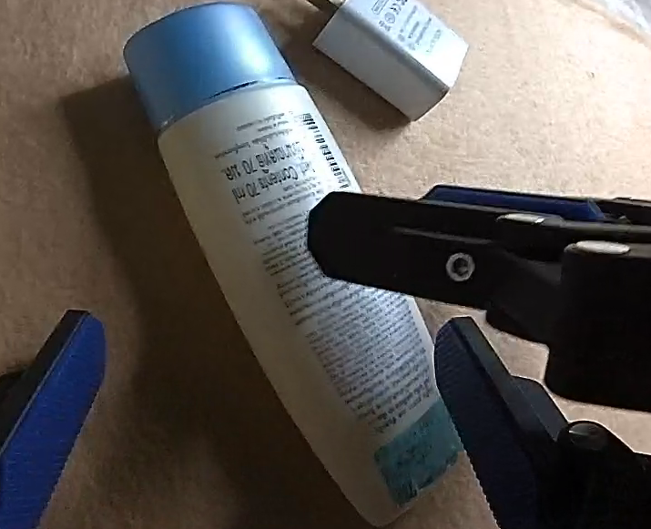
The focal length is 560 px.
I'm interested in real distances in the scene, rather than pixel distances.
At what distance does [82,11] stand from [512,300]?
6.17 inches

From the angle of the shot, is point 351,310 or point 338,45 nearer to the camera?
point 351,310

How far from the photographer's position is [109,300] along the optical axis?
0.14 m

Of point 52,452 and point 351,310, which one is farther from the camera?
point 351,310

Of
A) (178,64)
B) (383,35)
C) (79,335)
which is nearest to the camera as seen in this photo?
(79,335)

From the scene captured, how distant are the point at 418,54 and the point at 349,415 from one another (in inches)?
4.85

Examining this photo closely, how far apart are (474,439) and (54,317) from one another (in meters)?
0.10

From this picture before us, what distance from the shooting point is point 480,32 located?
0.25m

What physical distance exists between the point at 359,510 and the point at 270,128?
0.10 metres

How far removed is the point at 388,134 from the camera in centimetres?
20.1

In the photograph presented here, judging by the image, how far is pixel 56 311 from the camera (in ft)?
0.44

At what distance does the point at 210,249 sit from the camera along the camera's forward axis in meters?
0.14

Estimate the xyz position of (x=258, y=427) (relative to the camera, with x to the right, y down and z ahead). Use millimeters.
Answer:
(-17, 45, 148)

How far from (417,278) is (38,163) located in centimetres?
10.8

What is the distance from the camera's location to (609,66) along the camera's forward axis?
12.05 inches

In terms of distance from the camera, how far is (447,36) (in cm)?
19.7

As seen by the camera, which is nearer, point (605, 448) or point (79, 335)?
point (605, 448)

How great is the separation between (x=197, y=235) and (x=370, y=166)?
0.07 metres

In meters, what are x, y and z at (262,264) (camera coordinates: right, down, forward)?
(-0.015, 0.000, 0.134)

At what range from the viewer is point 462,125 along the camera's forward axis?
220 mm

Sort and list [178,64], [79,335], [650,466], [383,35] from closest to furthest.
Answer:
1. [650,466]
2. [79,335]
3. [178,64]
4. [383,35]

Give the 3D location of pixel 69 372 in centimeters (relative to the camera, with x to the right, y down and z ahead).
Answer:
(-5.0, 2.3, 10.2)

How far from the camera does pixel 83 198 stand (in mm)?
144
